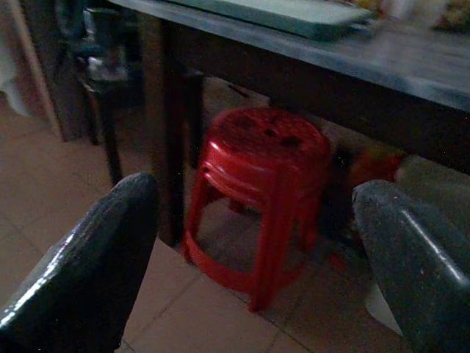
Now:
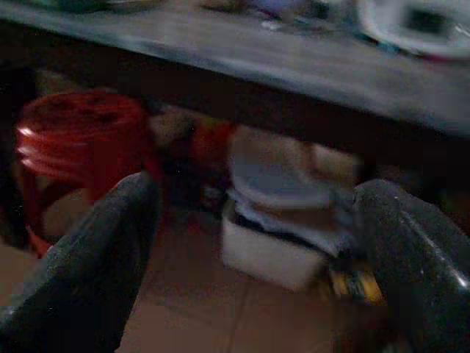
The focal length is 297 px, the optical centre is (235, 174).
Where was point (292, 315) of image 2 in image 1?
out of view
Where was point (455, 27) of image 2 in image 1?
out of view
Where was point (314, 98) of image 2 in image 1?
out of view
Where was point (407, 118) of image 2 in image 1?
out of view
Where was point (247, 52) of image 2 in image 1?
out of view
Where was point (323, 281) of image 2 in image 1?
out of view
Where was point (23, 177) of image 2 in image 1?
[199, 188]
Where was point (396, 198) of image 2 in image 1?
on the gripper
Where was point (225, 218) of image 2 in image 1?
hidden
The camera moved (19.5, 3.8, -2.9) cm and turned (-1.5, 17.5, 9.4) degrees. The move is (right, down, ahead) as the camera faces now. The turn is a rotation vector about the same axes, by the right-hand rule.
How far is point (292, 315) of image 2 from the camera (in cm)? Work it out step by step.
In image 1: out of view, so can't triangulate
Depth by eye ~ 82.4 cm
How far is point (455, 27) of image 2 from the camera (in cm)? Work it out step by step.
In image 1: out of view, so can't triangulate
Depth by eye ~ 56.9 cm
